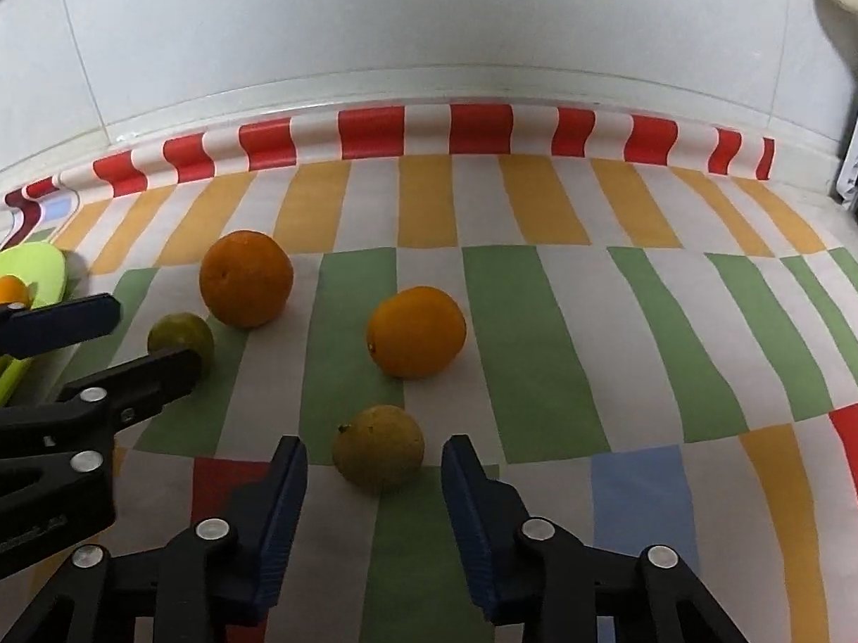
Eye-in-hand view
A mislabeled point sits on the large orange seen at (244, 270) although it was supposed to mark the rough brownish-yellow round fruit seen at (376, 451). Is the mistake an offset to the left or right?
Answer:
Left.
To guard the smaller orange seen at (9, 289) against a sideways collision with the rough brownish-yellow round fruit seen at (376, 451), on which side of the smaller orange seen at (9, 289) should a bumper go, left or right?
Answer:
Right.
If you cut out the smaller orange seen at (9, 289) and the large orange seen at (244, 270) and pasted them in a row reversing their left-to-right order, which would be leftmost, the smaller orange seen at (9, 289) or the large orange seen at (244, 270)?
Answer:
The large orange.
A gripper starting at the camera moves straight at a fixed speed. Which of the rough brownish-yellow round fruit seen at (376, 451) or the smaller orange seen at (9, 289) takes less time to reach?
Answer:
The rough brownish-yellow round fruit.
